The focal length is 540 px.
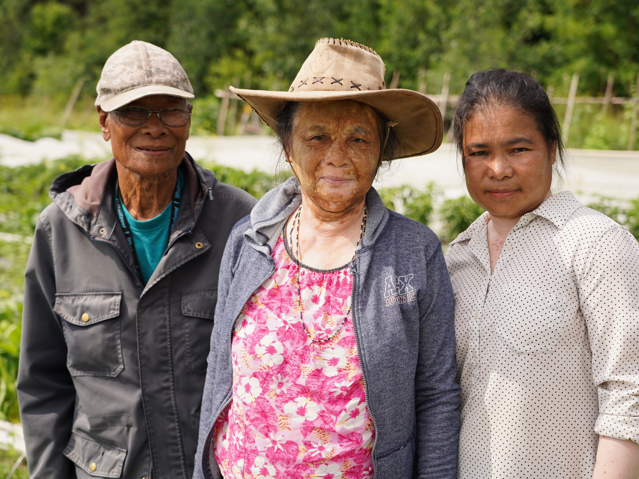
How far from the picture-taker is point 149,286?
6.50ft

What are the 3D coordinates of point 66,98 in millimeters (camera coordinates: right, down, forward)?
(-12673, -7103, 27496)

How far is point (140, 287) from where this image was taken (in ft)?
6.65

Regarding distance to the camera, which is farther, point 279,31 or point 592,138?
point 279,31

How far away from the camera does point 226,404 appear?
170 cm

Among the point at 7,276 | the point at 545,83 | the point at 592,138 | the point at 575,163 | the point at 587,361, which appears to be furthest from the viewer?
the point at 545,83

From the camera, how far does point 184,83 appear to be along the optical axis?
2.07m

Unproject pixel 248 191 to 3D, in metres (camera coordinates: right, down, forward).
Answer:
(-0.88, -0.59, 6.70)

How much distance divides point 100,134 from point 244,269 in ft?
49.0

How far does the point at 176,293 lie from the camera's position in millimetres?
2038

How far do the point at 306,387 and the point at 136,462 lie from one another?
887mm

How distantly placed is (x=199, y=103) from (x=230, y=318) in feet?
56.4

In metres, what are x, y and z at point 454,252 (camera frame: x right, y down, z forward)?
(0.47, 0.05, 1.88)

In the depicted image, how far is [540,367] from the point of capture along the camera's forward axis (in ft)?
4.93

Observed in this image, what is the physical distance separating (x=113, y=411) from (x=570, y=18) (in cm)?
1851

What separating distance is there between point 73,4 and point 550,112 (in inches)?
1652

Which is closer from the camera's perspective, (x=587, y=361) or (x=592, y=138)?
(x=587, y=361)

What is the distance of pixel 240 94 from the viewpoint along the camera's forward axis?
179cm

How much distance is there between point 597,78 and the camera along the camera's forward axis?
1633 cm

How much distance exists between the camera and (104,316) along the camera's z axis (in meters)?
2.00

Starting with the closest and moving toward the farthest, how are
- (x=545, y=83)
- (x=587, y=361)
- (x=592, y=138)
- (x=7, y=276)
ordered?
(x=587, y=361) → (x=7, y=276) → (x=592, y=138) → (x=545, y=83)

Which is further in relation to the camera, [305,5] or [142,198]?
[305,5]

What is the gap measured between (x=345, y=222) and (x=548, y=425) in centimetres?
83
